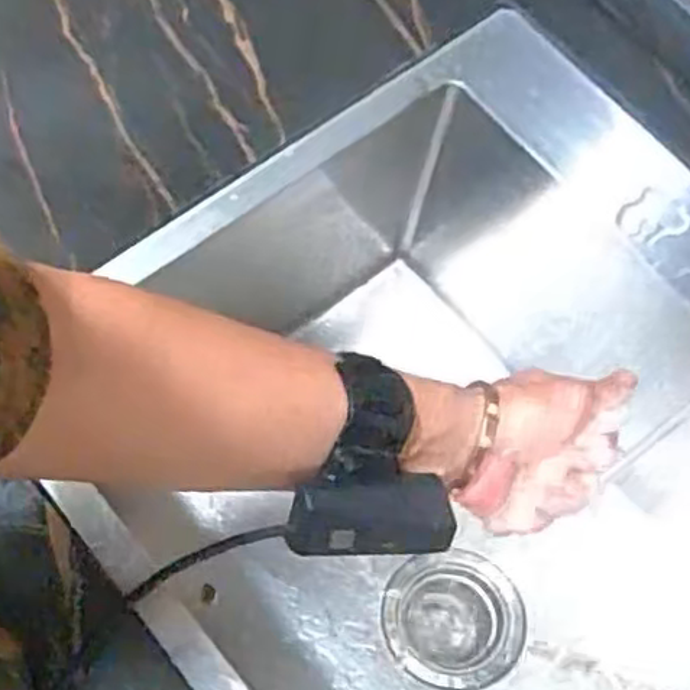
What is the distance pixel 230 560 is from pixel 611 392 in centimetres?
33.2

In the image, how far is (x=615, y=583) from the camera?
71.0 centimetres

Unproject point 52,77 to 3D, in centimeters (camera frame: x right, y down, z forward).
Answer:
(-20.0, -17.6, 62.1)

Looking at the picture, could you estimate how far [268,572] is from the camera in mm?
685

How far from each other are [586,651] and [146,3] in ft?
1.886

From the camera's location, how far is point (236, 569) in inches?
26.89

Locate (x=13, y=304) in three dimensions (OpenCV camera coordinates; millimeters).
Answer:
(-113, -13, 296)

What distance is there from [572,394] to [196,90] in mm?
331

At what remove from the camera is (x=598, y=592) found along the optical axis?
70.6 cm

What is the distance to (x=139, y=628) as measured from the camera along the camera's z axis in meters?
0.453

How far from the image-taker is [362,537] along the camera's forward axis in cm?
37.7

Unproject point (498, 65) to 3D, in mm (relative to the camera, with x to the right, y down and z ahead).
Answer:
(99, -181, 666)

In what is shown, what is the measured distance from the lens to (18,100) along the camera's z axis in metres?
0.615

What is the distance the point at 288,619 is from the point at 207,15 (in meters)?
0.441

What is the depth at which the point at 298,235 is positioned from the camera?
2.718 feet

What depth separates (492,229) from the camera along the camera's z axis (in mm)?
790

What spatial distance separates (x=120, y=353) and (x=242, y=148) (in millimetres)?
292

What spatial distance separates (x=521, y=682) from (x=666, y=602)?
13.2cm
